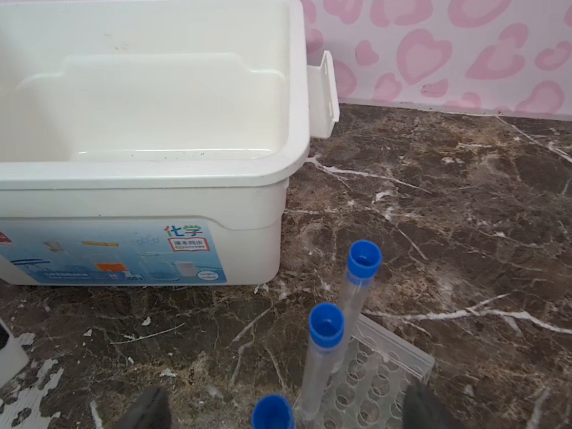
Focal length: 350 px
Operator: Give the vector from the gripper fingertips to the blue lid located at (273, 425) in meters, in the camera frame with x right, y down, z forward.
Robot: [-0.002, 0.025, 0.033]
